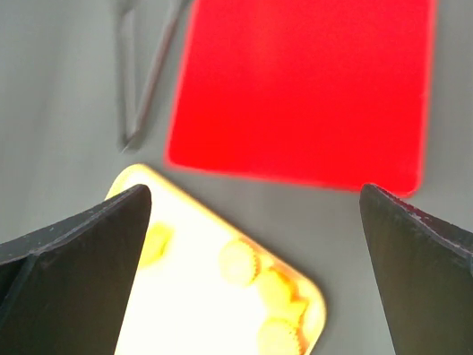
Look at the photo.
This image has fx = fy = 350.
How far are the tips of the gripper jaws from the yellow tray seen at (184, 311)? Roughly is fine. Answer in a sentence. Distance from the claw tips to the yellow tray is estimated at 31 cm.
